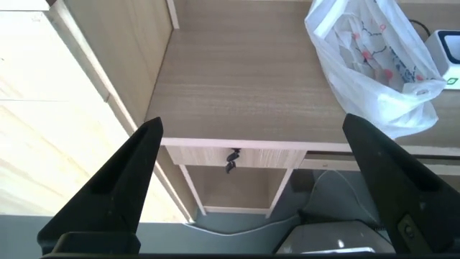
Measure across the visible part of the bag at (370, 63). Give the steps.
True size: about 18.5 cm
Opposite edges: (331, 86), (419, 37)
Apparent size = sqrt((419 - 331)^2 + (86 - 37)^2) = 101 px
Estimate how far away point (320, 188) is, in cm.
111.4
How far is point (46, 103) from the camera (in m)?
0.334
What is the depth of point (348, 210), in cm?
106.1
